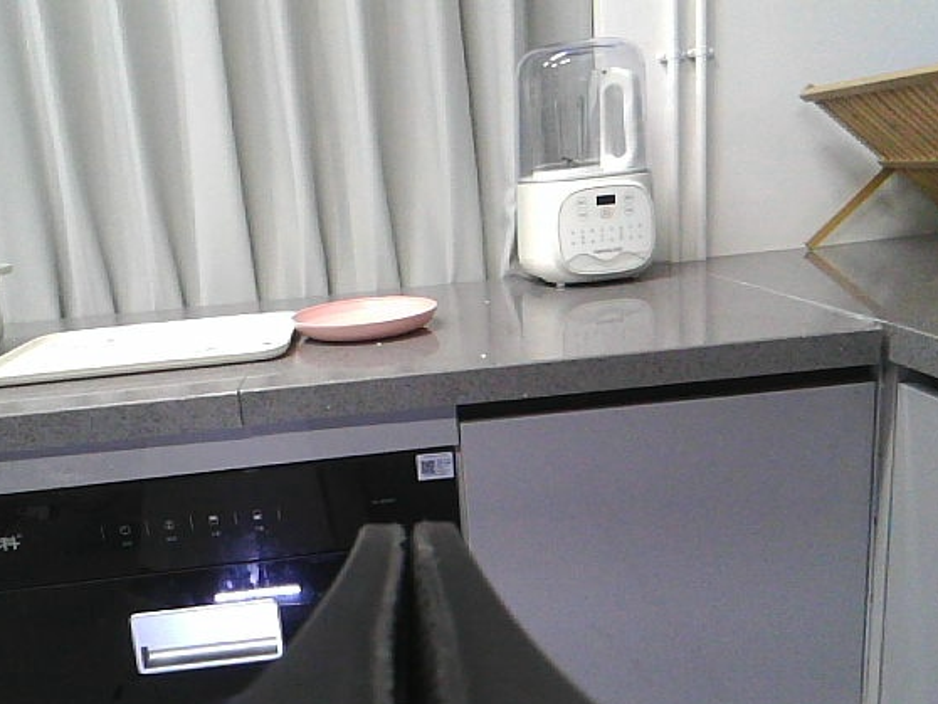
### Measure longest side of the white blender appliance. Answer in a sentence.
In real life, the white blender appliance is about 0.36 metres long.

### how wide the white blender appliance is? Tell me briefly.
Measured across, the white blender appliance comes to 0.20 metres.

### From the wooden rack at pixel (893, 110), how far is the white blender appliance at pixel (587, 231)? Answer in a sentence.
The segment joining the wooden rack at pixel (893, 110) and the white blender appliance at pixel (587, 231) has a length of 0.48 metres.

